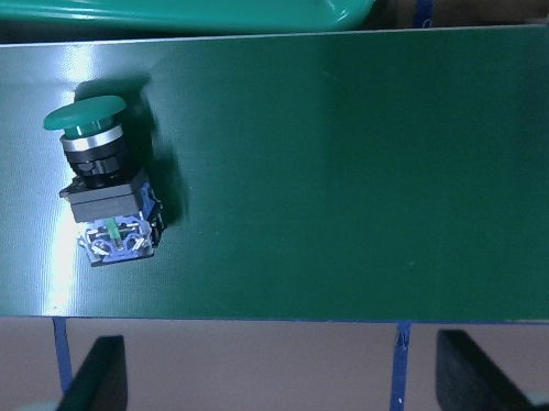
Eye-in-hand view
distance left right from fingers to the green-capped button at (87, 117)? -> 79 millimeters to the left
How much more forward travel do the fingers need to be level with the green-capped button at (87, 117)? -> 74 millimeters
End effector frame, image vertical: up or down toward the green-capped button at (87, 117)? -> up
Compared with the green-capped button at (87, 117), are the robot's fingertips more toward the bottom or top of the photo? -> bottom
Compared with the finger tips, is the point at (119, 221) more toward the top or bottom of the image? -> top
